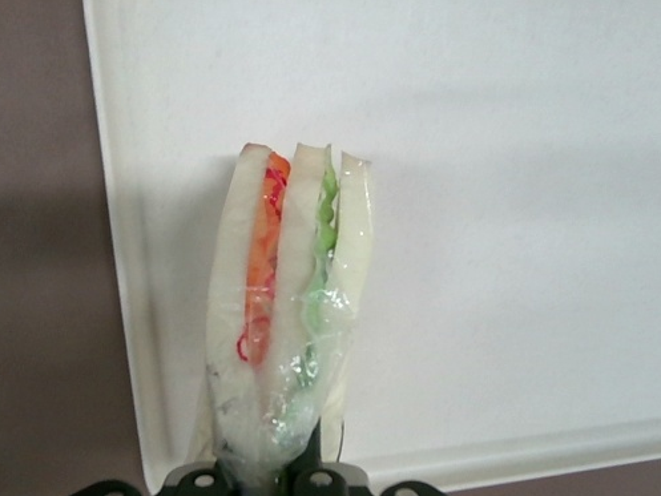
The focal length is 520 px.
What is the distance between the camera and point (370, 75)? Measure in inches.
8.9
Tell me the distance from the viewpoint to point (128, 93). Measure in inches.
8.2
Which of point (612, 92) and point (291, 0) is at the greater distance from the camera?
point (612, 92)
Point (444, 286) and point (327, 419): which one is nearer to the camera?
point (327, 419)
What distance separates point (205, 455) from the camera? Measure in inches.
5.0
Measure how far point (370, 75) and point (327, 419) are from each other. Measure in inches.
5.9
